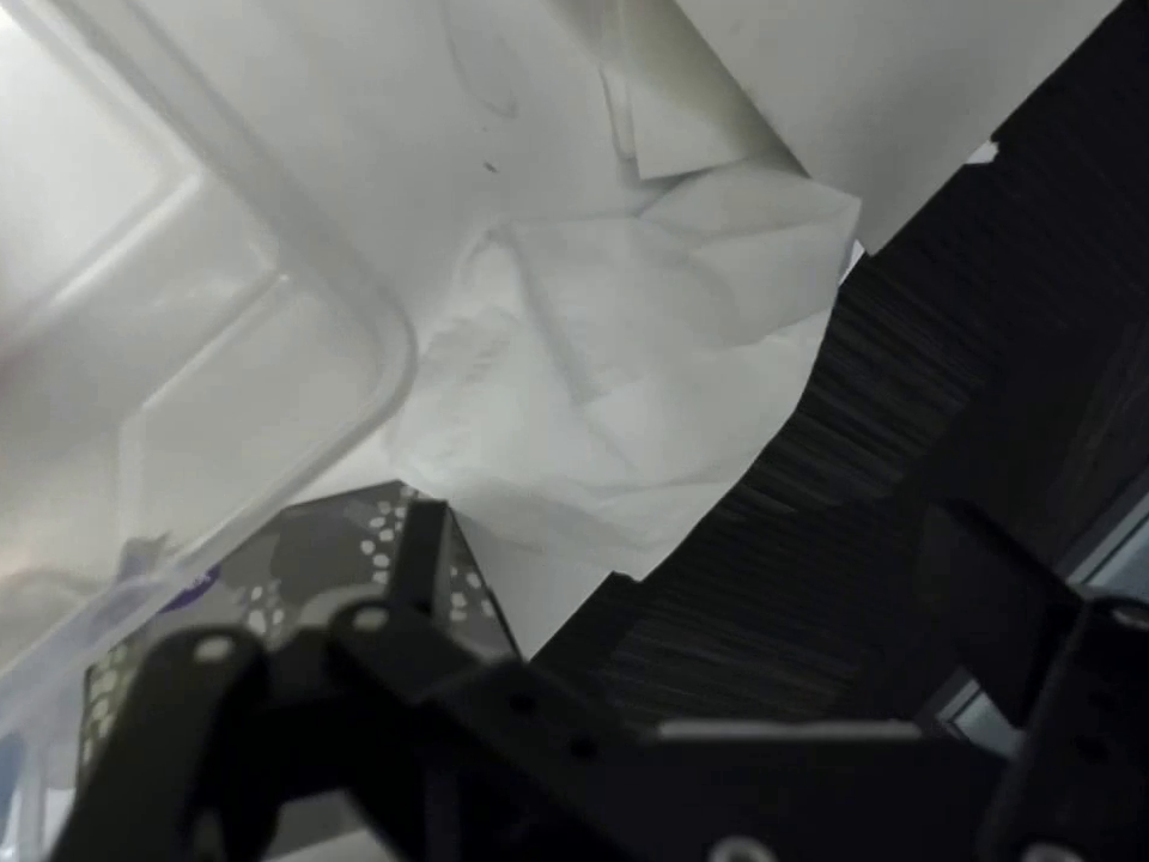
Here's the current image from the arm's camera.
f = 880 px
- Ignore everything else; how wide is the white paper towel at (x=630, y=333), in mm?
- roughly 112 millimeters
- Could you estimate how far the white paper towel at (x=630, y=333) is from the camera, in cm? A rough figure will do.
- roughly 29 centimeters
